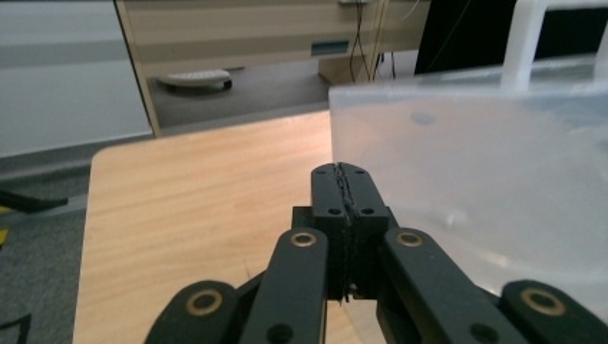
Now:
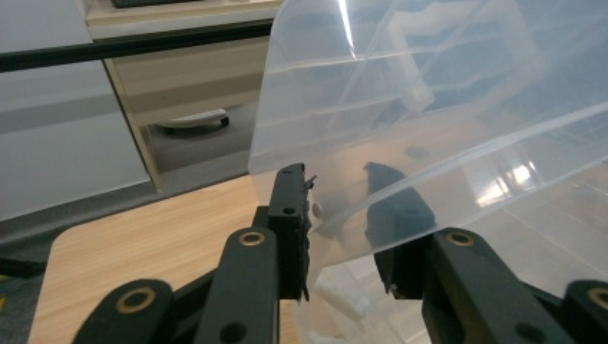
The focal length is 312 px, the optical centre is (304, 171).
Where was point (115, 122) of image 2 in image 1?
[122, 70]
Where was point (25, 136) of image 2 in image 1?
[31, 74]
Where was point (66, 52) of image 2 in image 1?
out of view
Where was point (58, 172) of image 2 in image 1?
[61, 115]
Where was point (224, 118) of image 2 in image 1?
[227, 81]
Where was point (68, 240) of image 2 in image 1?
[105, 157]
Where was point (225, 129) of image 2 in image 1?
[228, 92]
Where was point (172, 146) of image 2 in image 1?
[174, 103]
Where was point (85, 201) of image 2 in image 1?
[86, 147]
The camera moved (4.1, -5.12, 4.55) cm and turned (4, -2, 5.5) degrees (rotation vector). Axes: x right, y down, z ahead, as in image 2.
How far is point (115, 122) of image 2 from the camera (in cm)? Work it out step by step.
In image 1: (122, 70)
Lens distortion: small
Corrected for the turn = (122, 70) rotated by (-4, 2, -5.5) degrees = (132, 112)
Parallax in x = 132 - 115 = 17 px
Pixels from centre = 132 - 304 = -172 px
Depth = (focal length * move right - pixels from centre * move ahead) / parallax = (312 * 4.1 - (-172) * 4.55) / 17 = (1279.2 - (-782.6)) / 17 = 2061.8 / 17 = 121.3 cm
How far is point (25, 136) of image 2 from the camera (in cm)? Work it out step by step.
In image 1: (31, 74)
Lens distortion: small
Corrected for the turn = (31, 74) rotated by (-4, 2, -5.5) degrees = (47, 125)
Parallax in x = 47 - 25 = 22 px
Pixels from centre = 47 - 304 = -257 px
Depth = (focal length * move right - pixels from centre * move ahead) / parallax = (312 * 4.1 - (-257) * 4.55) / 22 = (1279.2 - (-1169.35)) / 22 = 2448.55 / 22 = 111.3 cm
